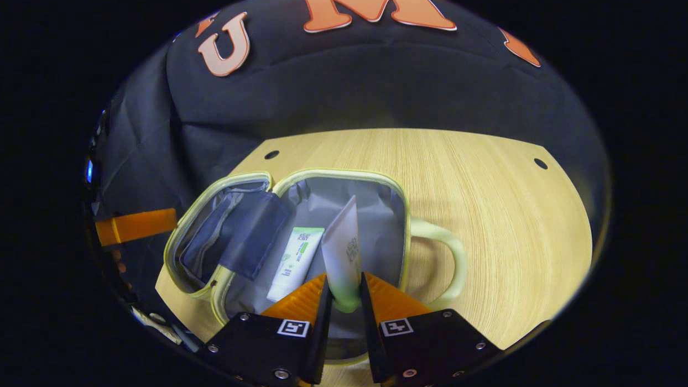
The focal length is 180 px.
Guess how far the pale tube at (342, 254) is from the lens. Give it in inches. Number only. 4
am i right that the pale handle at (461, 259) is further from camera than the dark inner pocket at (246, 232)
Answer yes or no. no
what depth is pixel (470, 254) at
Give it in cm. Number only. 21
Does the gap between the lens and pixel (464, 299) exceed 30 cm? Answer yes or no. no
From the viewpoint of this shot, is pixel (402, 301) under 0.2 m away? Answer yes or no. yes
